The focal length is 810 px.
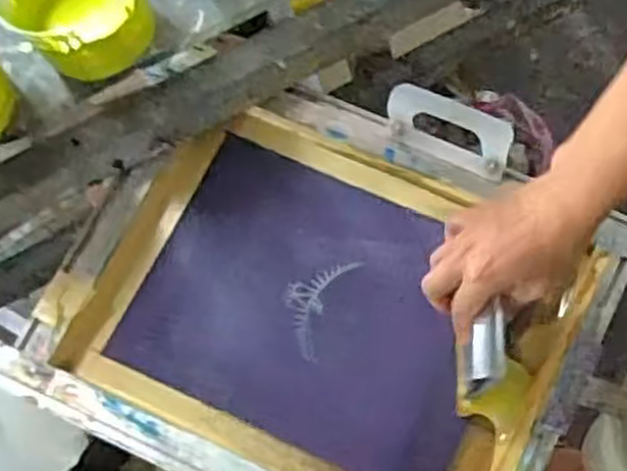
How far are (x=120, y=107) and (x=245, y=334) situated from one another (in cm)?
23.4

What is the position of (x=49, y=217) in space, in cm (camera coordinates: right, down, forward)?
(-24.2, -1.2, 81.5)

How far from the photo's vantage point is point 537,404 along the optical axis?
0.659 metres

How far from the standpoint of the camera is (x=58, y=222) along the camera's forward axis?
0.819m

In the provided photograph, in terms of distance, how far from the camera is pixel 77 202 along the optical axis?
31.91 inches

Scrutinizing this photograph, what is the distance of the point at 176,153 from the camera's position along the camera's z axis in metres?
0.815

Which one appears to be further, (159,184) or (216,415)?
(159,184)

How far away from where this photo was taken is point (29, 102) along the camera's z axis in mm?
754

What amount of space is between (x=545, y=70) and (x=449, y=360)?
45.20 inches

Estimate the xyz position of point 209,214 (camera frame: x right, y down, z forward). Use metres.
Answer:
(-0.095, -0.017, 0.802)

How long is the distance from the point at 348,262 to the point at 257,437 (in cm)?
18.1

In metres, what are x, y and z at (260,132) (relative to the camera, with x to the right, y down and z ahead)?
(-0.047, -0.097, 0.823)

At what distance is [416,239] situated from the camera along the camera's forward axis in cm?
75.5

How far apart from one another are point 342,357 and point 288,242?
121 mm

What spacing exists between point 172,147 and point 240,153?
62mm

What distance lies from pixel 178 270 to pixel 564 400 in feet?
1.237

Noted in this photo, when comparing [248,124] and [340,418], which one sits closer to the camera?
[340,418]

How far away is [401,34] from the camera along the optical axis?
2.682 ft

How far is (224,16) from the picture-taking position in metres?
0.742

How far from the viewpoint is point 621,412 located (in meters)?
0.624
